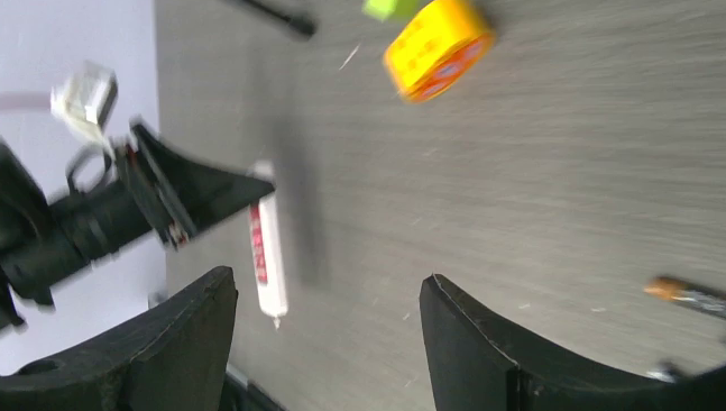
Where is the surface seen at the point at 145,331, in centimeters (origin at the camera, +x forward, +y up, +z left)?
(8.8, -2.4, 4.1)

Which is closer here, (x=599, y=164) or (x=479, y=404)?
(x=479, y=404)

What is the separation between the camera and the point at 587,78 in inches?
10.61

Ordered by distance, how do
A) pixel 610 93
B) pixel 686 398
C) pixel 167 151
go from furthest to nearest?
pixel 167 151, pixel 610 93, pixel 686 398

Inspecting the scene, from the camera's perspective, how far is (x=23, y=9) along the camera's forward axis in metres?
0.643

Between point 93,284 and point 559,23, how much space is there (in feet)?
2.524

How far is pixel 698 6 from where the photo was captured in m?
0.231

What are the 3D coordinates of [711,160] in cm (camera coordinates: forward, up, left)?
(23.3, 2.1, -16.2)

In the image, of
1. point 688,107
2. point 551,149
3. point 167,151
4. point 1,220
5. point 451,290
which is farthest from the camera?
point 167,151

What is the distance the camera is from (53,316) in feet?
2.388

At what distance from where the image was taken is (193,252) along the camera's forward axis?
2.227 feet

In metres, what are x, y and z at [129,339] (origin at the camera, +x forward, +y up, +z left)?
(0.084, -0.024, 0.042)

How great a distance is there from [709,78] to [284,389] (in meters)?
0.473

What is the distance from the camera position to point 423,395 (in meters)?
0.381

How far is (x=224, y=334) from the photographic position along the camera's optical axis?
0.428ft

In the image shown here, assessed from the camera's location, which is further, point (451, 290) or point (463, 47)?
point (463, 47)

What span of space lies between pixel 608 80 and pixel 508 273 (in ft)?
0.416

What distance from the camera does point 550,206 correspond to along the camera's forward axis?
291mm

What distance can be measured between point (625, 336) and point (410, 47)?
20.7 cm

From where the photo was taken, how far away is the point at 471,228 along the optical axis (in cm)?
33.3

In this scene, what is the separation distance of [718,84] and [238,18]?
442 millimetres

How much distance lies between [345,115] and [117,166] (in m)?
0.188

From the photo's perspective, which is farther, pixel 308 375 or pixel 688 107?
pixel 308 375
